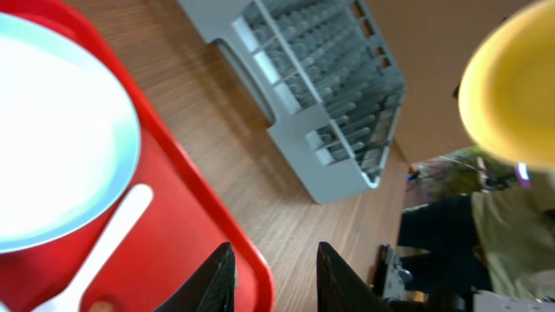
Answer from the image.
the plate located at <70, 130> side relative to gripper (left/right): left
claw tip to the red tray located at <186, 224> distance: 0.233 m
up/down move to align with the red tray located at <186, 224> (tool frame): down: 0.127 m
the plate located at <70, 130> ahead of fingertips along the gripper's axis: 0.161 m
